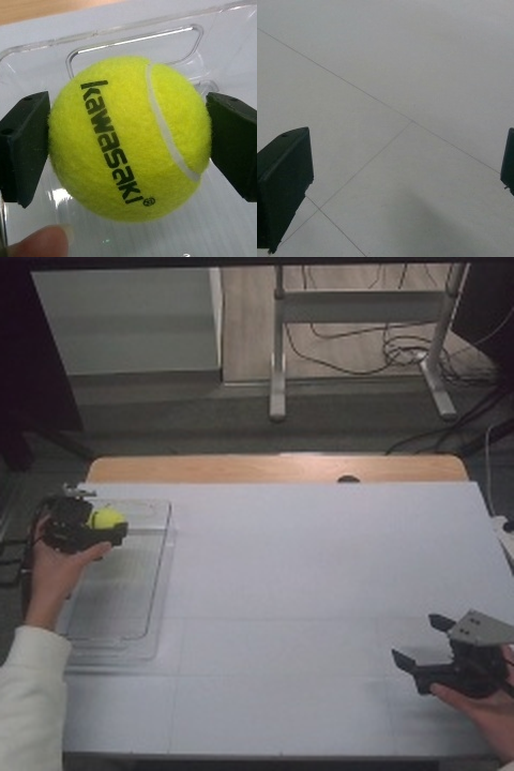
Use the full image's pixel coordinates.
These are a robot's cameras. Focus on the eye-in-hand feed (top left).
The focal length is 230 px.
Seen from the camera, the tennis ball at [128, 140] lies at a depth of 8cm.
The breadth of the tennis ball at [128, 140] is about 7cm.
